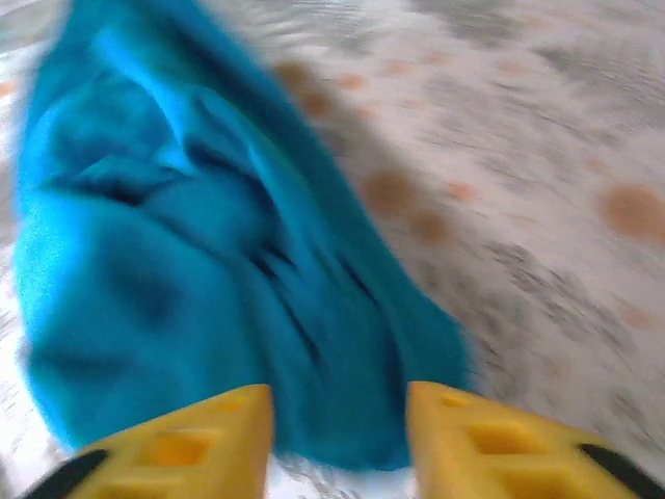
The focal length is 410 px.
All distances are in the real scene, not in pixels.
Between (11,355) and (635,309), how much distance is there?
16.41 inches

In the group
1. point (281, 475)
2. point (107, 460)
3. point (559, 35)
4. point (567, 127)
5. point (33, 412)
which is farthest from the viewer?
point (559, 35)

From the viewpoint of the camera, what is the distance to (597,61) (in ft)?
1.108

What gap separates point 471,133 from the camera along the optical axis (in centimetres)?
31.9

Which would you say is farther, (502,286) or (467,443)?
(502,286)

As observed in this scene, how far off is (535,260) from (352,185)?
5.48 inches

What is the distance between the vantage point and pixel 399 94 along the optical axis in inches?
13.41

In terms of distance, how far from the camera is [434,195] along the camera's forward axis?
0.982 ft

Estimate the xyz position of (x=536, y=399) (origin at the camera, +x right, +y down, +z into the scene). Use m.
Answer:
(0.120, 0.090, 0.240)

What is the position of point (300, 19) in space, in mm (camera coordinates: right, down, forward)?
(-33, -221, 387)

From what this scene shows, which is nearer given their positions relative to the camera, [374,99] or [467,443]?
[467,443]

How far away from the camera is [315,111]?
13.38 inches

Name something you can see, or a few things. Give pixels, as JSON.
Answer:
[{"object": "cloth", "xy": [187, 239]}]

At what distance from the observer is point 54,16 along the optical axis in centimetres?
41.8

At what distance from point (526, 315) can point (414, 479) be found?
12.2 cm

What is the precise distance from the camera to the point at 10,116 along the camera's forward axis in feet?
1.203

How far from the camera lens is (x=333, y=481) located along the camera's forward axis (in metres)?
0.232

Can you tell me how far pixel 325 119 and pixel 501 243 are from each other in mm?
171
